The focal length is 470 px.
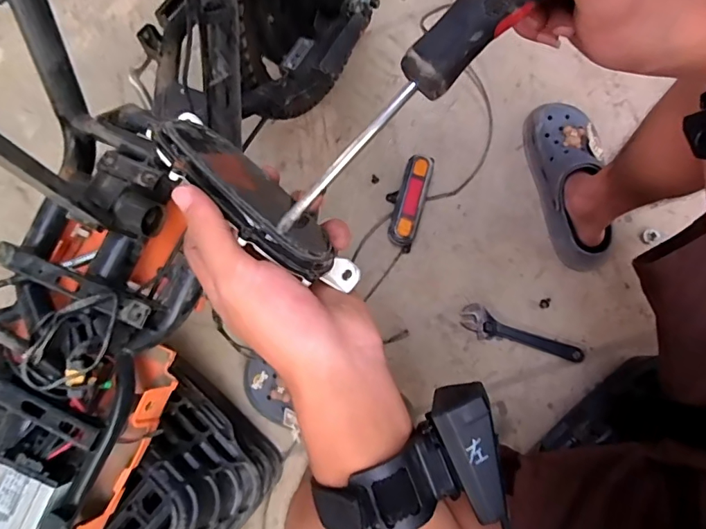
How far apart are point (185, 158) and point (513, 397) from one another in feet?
2.01

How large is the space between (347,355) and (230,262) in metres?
0.07

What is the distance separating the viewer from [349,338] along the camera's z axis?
0.25 metres

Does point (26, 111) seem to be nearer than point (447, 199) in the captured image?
No

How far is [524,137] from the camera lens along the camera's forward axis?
76.4 cm

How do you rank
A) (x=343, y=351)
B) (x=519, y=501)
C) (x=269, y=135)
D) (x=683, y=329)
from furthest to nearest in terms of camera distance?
1. (x=269, y=135)
2. (x=683, y=329)
3. (x=519, y=501)
4. (x=343, y=351)

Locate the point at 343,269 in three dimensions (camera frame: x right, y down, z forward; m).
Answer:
(-0.005, 0.003, 0.288)

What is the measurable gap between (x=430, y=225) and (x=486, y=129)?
7.51 inches

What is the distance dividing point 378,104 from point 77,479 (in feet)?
2.19

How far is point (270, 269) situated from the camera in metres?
0.25

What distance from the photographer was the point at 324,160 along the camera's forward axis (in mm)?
815

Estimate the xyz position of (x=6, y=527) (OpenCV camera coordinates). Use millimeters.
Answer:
(-320, 245, 472)

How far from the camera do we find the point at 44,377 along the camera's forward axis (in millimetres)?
491

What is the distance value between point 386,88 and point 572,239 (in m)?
0.41

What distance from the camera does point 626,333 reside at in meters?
0.69

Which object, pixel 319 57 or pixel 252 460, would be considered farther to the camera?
pixel 252 460

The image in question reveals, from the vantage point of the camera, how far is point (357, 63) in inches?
33.37

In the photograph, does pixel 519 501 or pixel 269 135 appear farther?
pixel 269 135

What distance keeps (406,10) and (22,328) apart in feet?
2.53

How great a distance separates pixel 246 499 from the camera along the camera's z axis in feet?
2.01

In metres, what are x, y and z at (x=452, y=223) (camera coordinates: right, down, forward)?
(0.165, -0.068, 0.762)

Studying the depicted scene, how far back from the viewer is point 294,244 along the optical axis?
0.26 meters

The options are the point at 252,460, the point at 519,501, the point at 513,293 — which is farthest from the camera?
the point at 513,293
